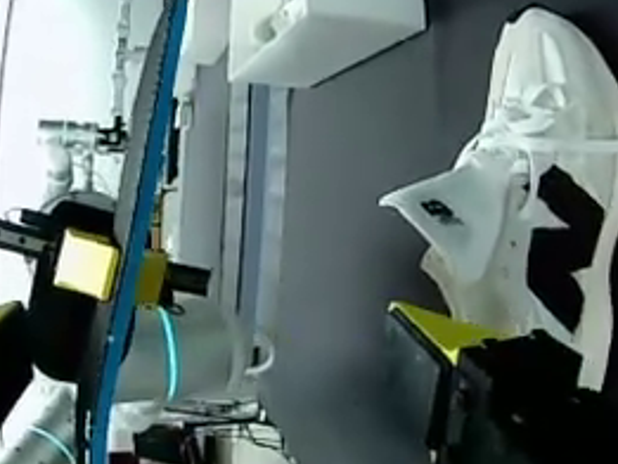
Q1. which one is more distant the spot at pixel (27,171) or the spot at pixel (396,133)
A1. Of the pair the spot at pixel (27,171) and the spot at pixel (396,133), the one farther out is the spot at pixel (27,171).

Q2. How far away from the viewer does the spot at pixel (337,290) sit?
A2. The spot at pixel (337,290) sits 733 millimeters from the camera.

Q3. What is the distance between the camera and the spot at pixel (344,443)?
A3. The spot at pixel (344,443) has a depth from the camera of 677 millimeters.

Q4. Does the spot at pixel (353,228) appear deeper in the image than the spot at pixel (403,58)?
A4. Yes.

Q5. Would you say the spot at pixel (614,290) sits under 200 millimeters away from the camera?
A5. No.

